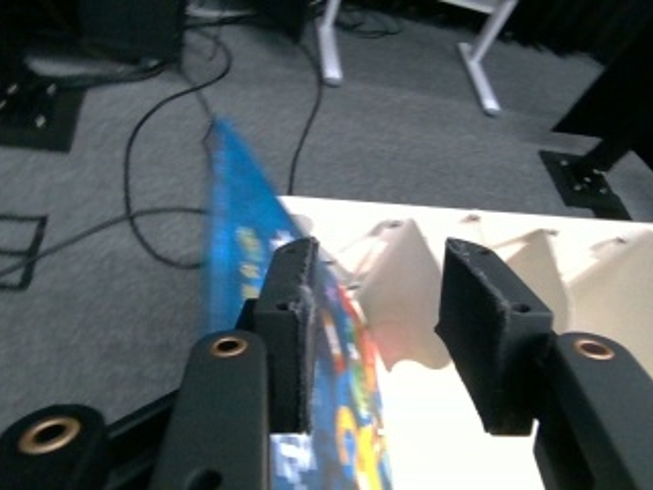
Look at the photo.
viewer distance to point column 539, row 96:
2.15 m.
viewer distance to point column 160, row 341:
1.01 m.
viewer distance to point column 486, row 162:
1.74 m.
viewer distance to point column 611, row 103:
1.56 m.
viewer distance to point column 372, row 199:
1.47 m.
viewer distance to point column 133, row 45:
1.38 m.
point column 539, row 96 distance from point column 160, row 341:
2.06 m.
